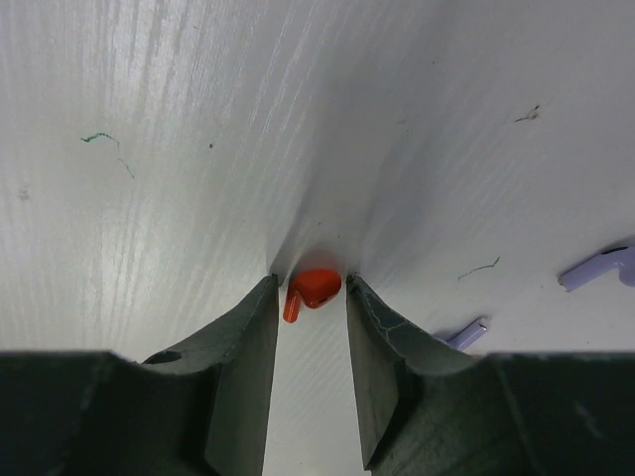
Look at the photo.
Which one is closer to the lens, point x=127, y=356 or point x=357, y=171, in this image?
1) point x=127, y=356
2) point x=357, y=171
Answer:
2
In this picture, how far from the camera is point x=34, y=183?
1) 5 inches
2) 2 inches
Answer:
1
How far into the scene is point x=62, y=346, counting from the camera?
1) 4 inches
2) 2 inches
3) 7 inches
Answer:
3
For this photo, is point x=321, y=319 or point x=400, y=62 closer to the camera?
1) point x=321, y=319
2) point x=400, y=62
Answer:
2
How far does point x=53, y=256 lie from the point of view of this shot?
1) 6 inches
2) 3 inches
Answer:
1
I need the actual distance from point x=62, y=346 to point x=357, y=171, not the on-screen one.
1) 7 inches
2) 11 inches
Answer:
1
